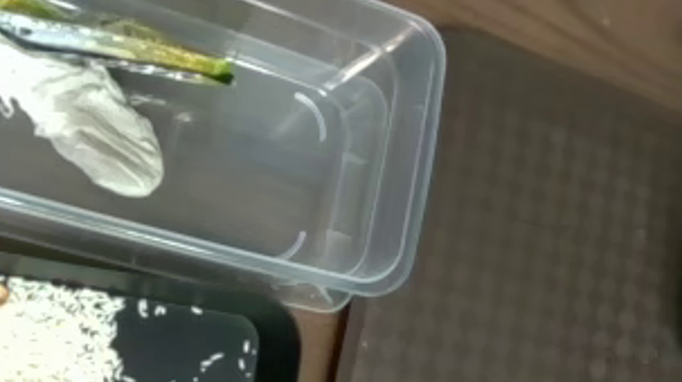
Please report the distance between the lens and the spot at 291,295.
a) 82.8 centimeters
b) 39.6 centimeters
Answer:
b
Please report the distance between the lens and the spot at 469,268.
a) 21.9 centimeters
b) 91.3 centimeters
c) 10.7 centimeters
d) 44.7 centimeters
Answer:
d
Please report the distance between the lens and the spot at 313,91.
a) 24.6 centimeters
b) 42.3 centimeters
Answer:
b
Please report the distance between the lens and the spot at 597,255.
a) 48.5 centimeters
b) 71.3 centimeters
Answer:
a
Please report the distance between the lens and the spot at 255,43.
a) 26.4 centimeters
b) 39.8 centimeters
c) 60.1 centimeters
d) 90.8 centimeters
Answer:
b
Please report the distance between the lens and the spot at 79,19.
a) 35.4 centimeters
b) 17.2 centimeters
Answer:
a
